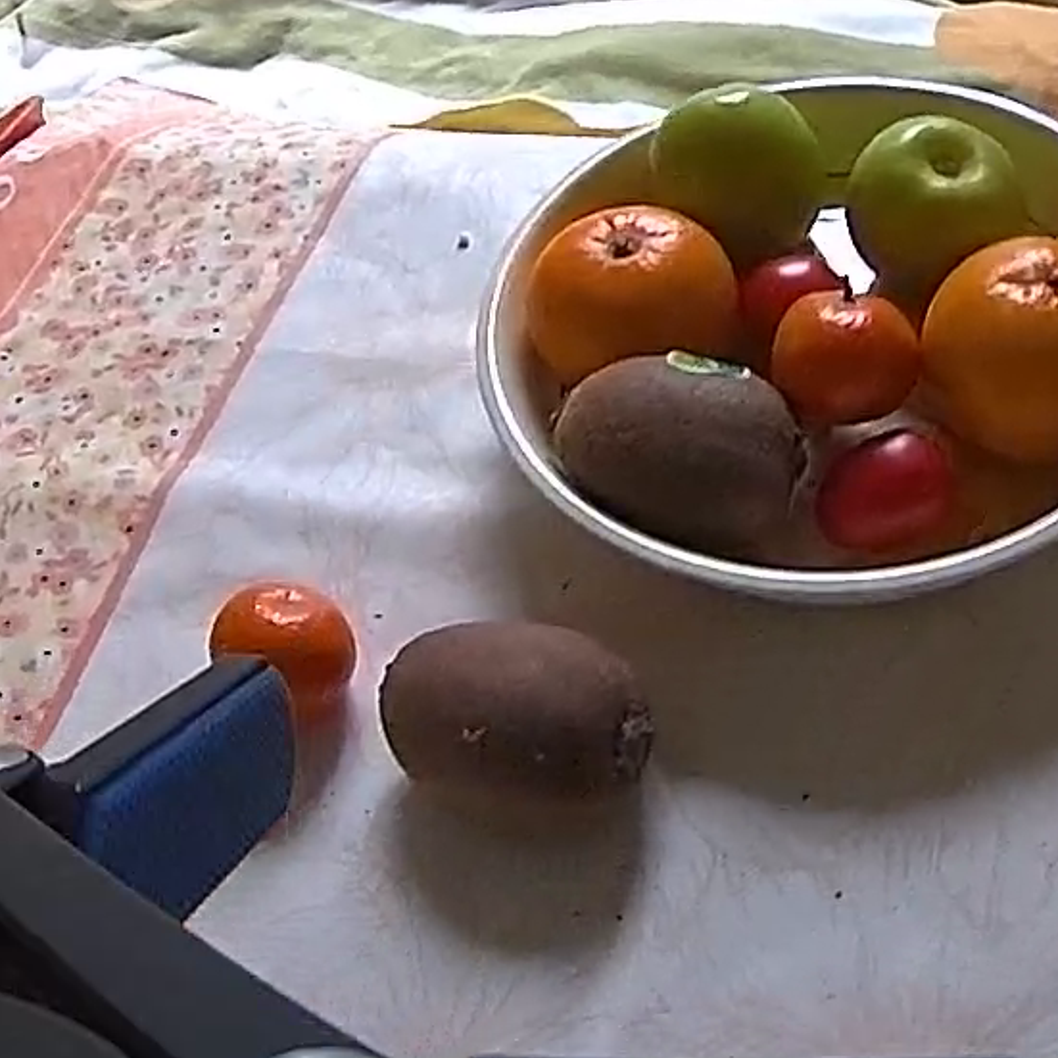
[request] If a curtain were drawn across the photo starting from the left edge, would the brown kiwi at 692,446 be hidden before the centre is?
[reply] no
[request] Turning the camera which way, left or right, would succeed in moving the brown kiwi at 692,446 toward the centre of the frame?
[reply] right
